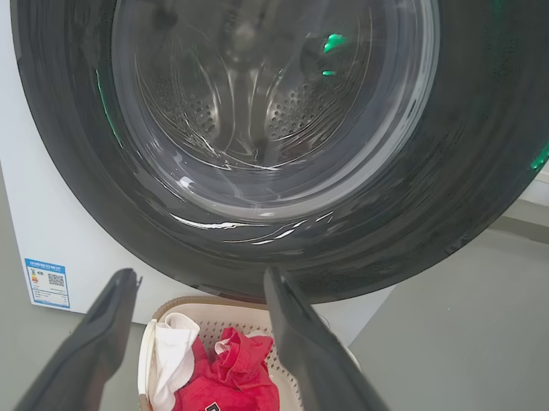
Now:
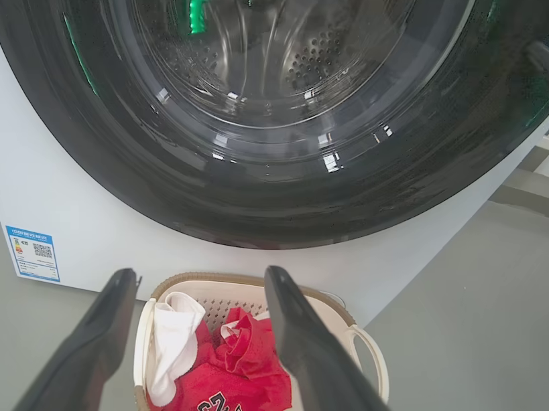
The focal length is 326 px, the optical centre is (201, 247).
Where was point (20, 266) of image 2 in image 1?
[35, 294]
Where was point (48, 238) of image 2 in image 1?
[62, 268]
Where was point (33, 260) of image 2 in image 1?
[47, 288]
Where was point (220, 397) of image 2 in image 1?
[215, 407]
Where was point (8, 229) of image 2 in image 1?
[26, 261]
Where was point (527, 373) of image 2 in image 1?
[512, 388]
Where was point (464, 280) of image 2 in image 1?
[449, 301]
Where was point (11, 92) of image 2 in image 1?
[36, 147]
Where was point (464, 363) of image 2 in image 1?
[449, 379]
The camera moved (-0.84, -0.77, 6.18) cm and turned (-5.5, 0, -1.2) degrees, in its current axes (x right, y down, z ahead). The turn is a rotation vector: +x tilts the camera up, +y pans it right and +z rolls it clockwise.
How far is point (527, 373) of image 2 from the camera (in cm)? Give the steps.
Same point in image 1: (512, 388)
Lens distortion: too large to triangulate
Depth by eye ≈ 68.3 cm
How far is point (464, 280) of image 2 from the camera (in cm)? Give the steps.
Same point in image 1: (449, 301)
Lens distortion: too large to triangulate
Depth by eye ≈ 87.2 cm
